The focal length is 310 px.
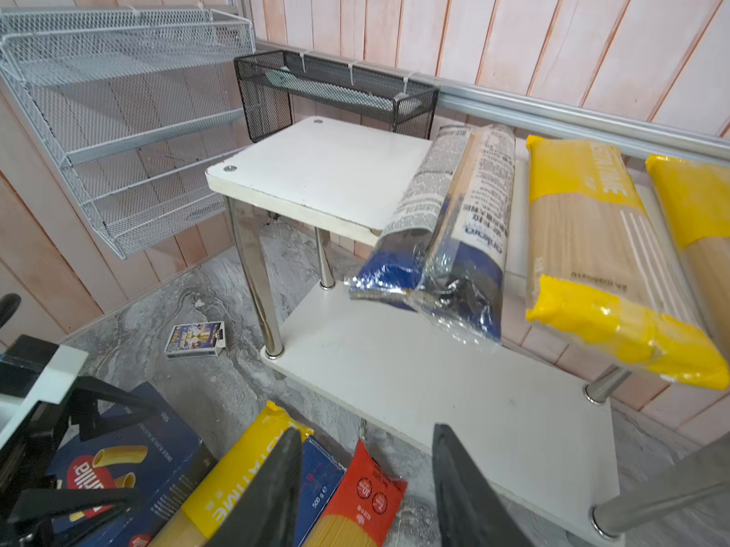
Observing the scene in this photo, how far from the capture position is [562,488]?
369 millimetres

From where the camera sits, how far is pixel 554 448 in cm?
39.9

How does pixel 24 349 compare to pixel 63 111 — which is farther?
pixel 63 111

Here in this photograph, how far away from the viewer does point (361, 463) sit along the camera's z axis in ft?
1.313

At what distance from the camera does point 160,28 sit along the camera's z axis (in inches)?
18.74

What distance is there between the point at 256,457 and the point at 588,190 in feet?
1.519

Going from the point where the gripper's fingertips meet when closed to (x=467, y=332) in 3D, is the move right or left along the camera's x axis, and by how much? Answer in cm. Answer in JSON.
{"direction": "right", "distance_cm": 5.5}

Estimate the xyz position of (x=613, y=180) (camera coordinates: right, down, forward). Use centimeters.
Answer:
(20.6, -7.2, 25.1)

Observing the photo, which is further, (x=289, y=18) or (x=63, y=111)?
(x=289, y=18)

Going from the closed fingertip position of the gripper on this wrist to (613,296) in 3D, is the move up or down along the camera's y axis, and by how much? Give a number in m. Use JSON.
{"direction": "up", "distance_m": 0.038}

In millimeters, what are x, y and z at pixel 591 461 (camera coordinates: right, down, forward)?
(287, 223, 390)

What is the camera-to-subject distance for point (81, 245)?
581 millimetres

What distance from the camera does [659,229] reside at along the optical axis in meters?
0.249

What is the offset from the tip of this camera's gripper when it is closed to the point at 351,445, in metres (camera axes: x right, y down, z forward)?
(-0.020, 0.188, 0.359)

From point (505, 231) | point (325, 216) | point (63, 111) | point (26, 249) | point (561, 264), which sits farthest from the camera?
point (26, 249)

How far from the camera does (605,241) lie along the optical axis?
7.50 inches

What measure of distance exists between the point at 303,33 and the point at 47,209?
54.1 cm

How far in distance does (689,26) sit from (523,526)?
0.565 m

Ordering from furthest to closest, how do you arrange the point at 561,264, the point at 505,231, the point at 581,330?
the point at 505,231, the point at 561,264, the point at 581,330

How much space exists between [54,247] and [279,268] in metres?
0.398

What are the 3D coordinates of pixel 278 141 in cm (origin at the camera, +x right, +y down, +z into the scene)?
(-10.0, -14.4, 35.2)

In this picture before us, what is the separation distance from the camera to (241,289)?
66.4cm

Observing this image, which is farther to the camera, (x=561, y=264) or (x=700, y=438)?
(x=700, y=438)

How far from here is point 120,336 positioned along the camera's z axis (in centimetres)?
57.1

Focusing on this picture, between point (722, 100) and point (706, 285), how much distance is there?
28.3 cm

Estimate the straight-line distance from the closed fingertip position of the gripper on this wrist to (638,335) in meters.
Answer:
0.139

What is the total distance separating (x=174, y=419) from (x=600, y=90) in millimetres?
666
